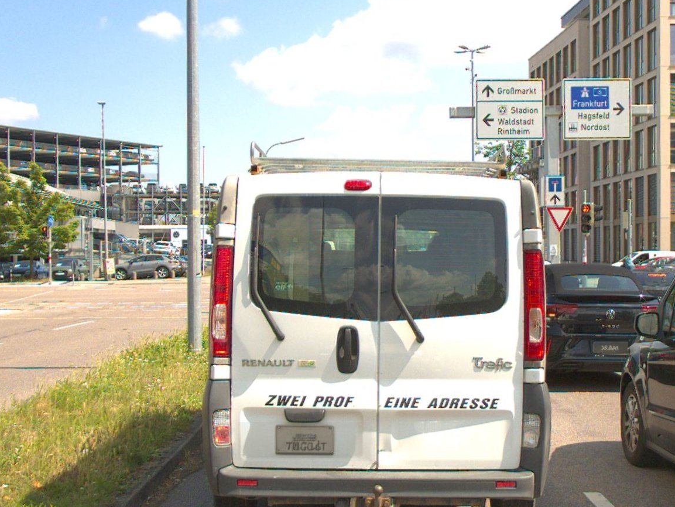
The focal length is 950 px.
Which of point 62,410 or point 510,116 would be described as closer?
point 62,410

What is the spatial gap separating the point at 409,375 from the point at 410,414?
0.19 meters

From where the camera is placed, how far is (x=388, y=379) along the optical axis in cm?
486

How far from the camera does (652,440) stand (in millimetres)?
6914

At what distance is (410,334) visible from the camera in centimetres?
484

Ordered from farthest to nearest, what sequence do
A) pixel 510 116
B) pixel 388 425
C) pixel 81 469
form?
pixel 510 116 → pixel 81 469 → pixel 388 425

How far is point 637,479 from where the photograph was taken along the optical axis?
6710mm

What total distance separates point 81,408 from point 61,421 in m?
0.90

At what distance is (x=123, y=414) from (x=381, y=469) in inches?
142

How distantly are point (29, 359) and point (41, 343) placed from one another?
3.14 meters

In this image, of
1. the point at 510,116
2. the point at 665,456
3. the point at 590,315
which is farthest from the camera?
the point at 510,116

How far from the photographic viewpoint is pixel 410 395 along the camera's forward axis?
480 cm

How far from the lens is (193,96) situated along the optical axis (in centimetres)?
1310

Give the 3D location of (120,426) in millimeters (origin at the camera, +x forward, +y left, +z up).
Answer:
(7503, 1695, -1294)

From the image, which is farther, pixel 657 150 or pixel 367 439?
pixel 657 150

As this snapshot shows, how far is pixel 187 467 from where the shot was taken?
709cm

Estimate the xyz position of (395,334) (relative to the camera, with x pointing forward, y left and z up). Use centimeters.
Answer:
(487, -30, -40)

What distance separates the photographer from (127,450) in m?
6.74

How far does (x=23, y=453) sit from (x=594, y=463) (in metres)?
4.18

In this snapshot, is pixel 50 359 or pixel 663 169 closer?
pixel 50 359

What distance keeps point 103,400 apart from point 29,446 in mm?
2352

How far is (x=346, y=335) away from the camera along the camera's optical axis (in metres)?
4.83

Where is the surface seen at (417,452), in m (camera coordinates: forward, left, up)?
(4.83, -0.41, -0.97)
